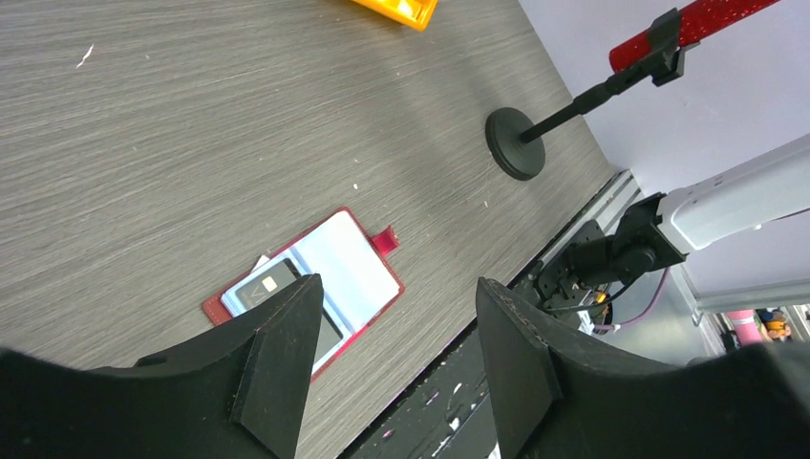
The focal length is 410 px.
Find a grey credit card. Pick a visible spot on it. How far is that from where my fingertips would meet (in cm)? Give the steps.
Where the fingertips would meet: pixel (395, 281), depth ≈ 14.9 cm
Grey credit card: pixel (279, 276), depth ≈ 34.2 cm
Forward = object depth - fingertip depth = 34.2 - 14.9 = 19.3 cm
Right of the fingertips ≈ -10.1 cm
Down from the fingertips ≈ 2.0 cm
Distance = sqrt(forward^2 + right^2 + down^2) = sqrt(19.3^2 + (-10.1)^2 + 2.0^2) = 21.9 cm
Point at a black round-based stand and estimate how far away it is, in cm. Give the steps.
Location: (519, 155)
Opposite edges: (497, 110), (532, 177)
Size in the image = sqrt((532 - 497)^2 + (177 - 110)^2) = 76 px
Real size ≈ 10.5 cm
Distance = focal length * real size / size in the image = 410 * 10.5 / 76 = 56.6 cm
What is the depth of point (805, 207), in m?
0.38
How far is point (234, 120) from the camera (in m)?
0.37
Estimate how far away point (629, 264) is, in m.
0.49
